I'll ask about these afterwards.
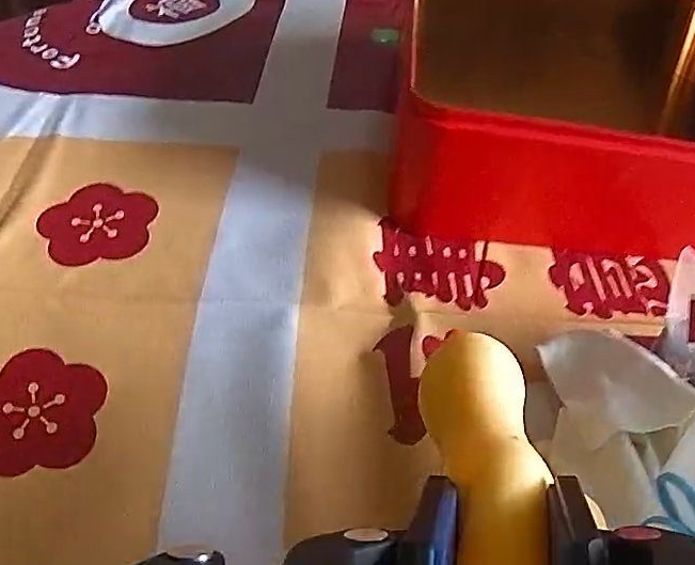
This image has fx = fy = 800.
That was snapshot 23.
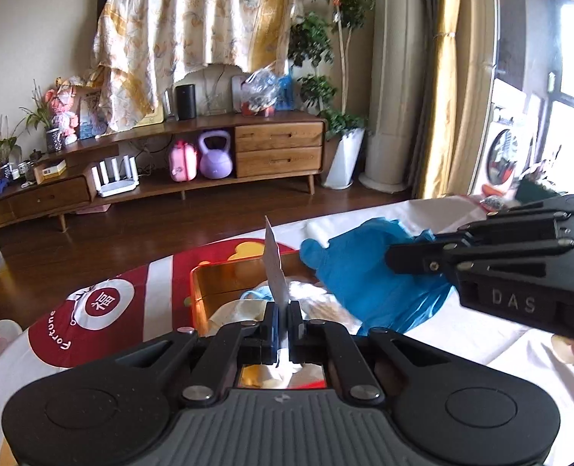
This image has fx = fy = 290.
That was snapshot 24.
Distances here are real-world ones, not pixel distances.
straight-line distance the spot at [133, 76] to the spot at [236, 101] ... 64.0cm.
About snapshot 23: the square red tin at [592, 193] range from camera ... 31.7cm.
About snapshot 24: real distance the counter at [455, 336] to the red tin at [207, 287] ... 33.1cm.
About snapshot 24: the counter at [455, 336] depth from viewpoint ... 30.9cm.
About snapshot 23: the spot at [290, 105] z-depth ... 40.9cm.
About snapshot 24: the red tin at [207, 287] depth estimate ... 34.6cm.
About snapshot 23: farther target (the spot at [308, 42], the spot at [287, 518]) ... The spot at [308, 42].
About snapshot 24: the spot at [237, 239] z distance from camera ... 48.2cm.
